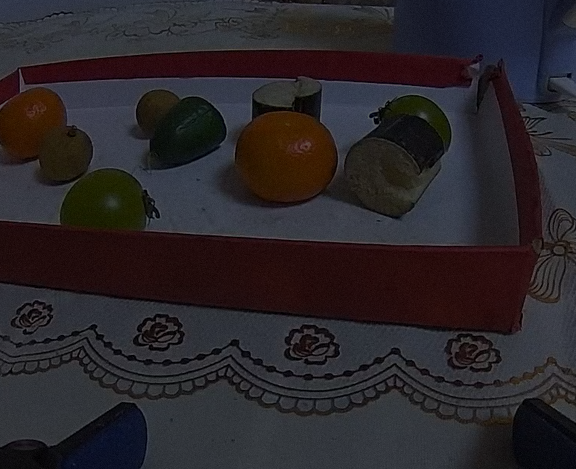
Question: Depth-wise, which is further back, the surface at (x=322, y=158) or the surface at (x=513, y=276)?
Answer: The surface at (x=322, y=158)

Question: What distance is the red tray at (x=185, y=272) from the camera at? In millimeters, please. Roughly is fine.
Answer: 186mm

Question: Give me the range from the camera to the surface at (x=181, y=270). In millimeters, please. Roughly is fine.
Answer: 185mm

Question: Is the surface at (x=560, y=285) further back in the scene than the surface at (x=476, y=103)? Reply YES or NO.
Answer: NO

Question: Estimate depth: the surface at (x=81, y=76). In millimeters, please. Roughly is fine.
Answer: 361mm

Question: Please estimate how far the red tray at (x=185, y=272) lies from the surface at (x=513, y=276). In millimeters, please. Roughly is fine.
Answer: 105mm

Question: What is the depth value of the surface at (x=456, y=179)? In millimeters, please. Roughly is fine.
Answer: 261mm

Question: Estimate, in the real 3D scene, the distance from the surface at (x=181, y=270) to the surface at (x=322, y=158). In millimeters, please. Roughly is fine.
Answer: 85mm

